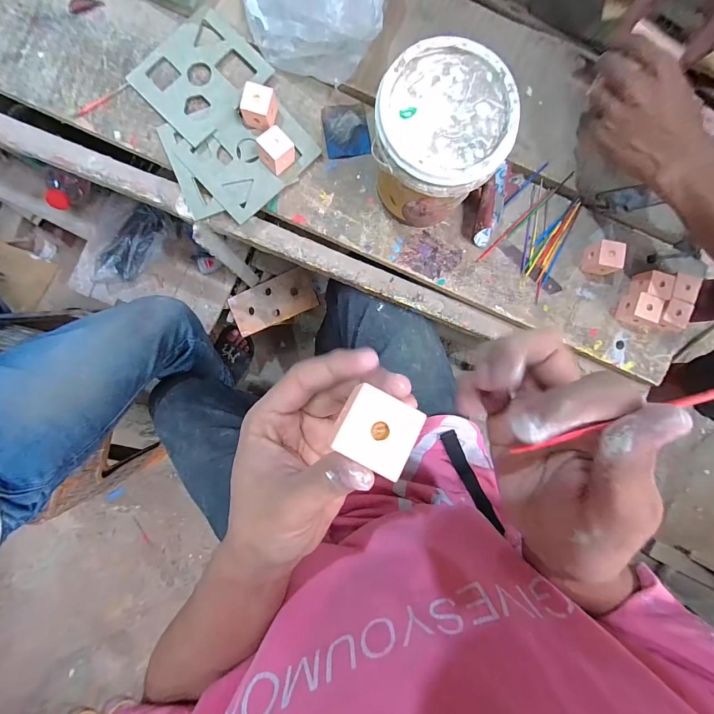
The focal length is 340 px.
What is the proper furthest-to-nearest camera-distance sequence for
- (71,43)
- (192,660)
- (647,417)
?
(71,43)
(192,660)
(647,417)

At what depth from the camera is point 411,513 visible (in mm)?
332

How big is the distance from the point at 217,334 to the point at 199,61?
0.727 meters

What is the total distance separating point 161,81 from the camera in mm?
409

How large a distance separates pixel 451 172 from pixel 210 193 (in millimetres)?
287

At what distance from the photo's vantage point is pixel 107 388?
486 mm

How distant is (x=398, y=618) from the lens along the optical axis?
215 mm

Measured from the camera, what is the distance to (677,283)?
411 mm

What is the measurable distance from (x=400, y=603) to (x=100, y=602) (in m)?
1.347

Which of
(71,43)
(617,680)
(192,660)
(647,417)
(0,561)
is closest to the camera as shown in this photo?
(647,417)

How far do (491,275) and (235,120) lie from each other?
37.0 centimetres

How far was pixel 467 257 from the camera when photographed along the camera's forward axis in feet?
1.411

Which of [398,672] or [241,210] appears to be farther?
[241,210]

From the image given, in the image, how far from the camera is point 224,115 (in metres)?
0.410

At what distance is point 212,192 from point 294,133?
0.410ft

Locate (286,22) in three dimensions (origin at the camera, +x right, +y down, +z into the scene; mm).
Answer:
(-77, -367, 370)

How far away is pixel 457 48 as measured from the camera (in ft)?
0.986

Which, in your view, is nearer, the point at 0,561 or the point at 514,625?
the point at 514,625

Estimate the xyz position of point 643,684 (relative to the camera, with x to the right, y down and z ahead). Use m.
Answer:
(0.147, 0.169, 0.174)

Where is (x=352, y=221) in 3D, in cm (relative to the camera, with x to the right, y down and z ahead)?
(-0.6, -17.1, 42.6)

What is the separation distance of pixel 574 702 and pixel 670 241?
1.735 feet

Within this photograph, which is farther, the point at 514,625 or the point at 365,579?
the point at 365,579

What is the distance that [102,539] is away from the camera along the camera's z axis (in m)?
1.057
